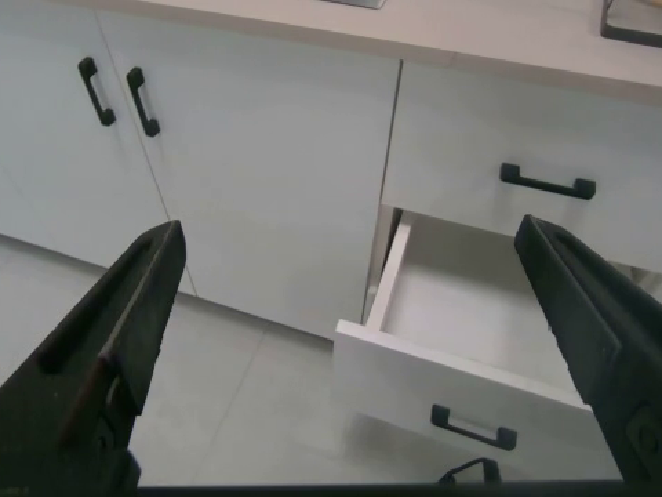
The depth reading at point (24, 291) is 1.144 metres.
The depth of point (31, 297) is 1.134 metres.
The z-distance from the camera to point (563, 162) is 0.512 metres.
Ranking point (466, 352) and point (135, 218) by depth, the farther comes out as point (135, 218).
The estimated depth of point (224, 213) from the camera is 0.767 metres.
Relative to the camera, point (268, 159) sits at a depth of 0.644 metres.
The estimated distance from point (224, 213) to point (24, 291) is 0.736 metres.
